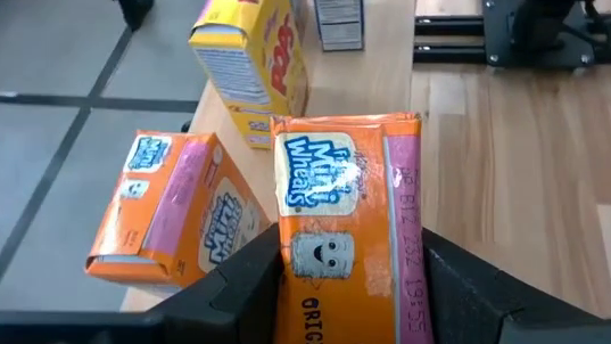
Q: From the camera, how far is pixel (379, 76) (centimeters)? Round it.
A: Around 33 cm.
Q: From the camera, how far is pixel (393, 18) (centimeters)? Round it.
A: Around 37 cm.
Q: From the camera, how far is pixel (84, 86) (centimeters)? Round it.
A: Around 197 cm.
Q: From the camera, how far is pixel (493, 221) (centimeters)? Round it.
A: Around 40 cm.
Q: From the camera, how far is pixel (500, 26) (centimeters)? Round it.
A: Around 49 cm.
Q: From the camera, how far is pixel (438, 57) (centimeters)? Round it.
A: Around 51 cm.
